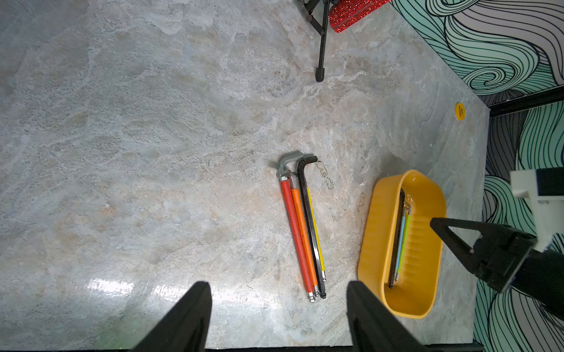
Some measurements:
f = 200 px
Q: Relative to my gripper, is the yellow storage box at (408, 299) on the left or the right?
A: right
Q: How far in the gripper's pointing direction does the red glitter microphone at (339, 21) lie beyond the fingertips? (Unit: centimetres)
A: roughly 33.3 cm
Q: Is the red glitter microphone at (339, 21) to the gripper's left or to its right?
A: right
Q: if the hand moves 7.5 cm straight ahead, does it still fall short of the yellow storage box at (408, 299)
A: yes
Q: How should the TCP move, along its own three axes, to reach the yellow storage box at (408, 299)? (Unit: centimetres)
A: right 25.8 cm / down 29.0 cm / forward 18.5 cm
